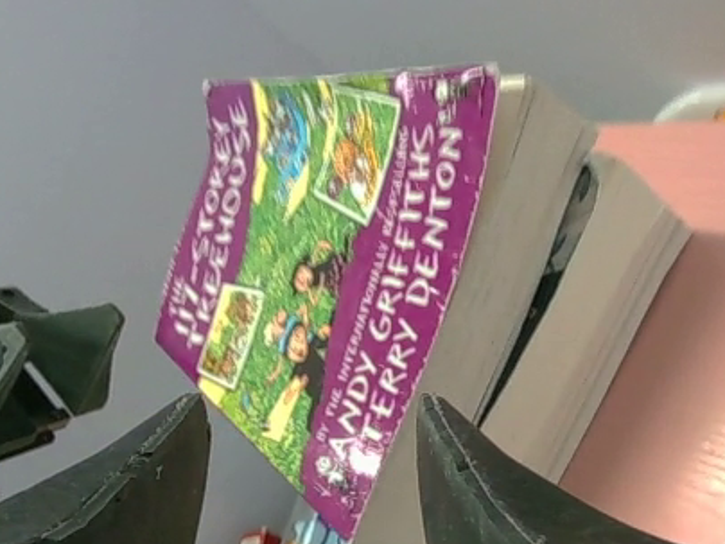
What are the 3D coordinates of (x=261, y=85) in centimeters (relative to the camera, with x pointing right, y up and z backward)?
(-4.2, 7.6, -29.3)

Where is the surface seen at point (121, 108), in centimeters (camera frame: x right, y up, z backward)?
(-25.1, 16.9, -73.8)

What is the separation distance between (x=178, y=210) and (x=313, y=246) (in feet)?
1.88

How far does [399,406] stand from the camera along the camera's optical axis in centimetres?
18.5

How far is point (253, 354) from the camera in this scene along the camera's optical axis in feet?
0.84

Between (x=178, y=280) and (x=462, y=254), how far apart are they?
0.19 metres

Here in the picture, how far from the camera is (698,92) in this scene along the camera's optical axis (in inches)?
23.77

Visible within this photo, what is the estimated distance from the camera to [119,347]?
76.8 cm

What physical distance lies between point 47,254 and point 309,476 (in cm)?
60.5

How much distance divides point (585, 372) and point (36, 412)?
0.30 meters

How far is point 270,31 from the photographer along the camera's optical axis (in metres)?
0.81

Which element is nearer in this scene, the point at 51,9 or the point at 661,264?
the point at 661,264

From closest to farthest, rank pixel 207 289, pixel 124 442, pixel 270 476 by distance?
pixel 124 442 < pixel 207 289 < pixel 270 476

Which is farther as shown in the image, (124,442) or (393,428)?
(393,428)

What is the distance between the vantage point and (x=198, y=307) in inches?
12.17

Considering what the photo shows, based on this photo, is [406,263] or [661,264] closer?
[406,263]

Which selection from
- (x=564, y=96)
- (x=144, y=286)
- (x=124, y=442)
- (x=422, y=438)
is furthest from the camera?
(x=144, y=286)

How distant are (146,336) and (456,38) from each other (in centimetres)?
45.1

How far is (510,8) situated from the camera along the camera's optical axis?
2.009 ft

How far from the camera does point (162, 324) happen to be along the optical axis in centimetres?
33.7

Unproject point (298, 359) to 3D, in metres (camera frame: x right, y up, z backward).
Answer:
(-0.021, -0.029, -0.231)

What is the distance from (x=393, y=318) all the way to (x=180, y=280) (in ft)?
0.54

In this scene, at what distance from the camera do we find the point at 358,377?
0.667 ft
